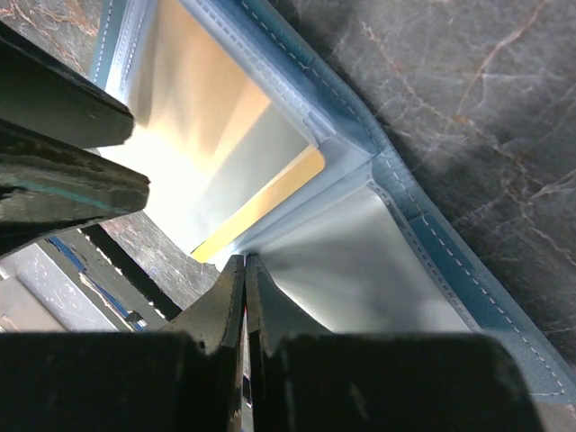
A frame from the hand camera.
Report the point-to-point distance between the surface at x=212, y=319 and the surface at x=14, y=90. 7.0 centimeters
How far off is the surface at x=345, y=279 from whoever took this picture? It's 12.1 centimeters away.
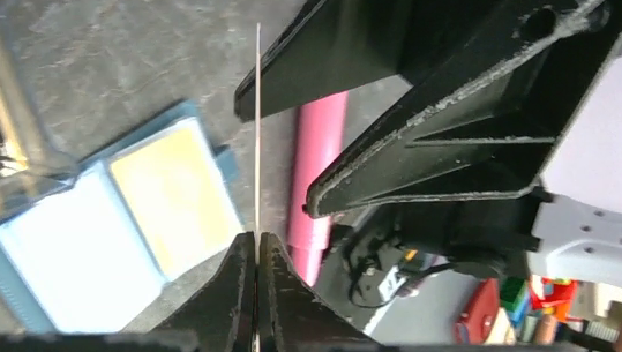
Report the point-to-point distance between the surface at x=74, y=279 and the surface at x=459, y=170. 22.6 centimeters
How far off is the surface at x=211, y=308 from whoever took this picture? It's 8.7 centimeters away.
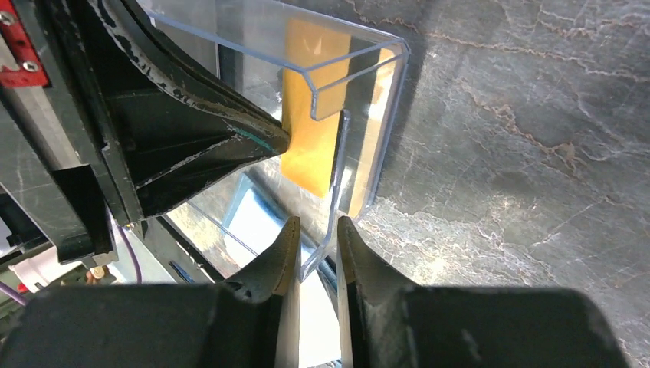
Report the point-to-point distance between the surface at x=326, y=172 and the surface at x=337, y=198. 2.3 centimeters
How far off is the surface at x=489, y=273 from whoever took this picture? It's 15.4 centimeters away.
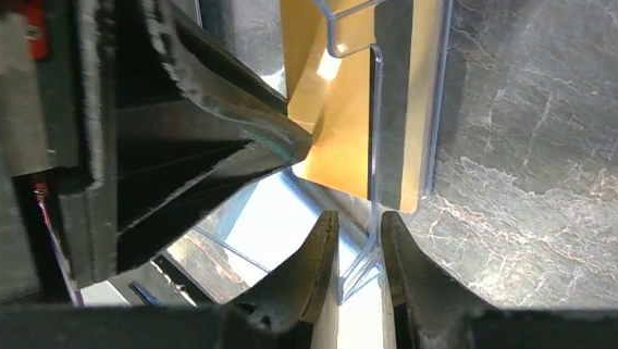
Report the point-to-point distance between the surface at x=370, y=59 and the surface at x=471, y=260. 9.1 centimeters
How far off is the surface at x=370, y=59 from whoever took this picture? It's 14.6 centimeters away.
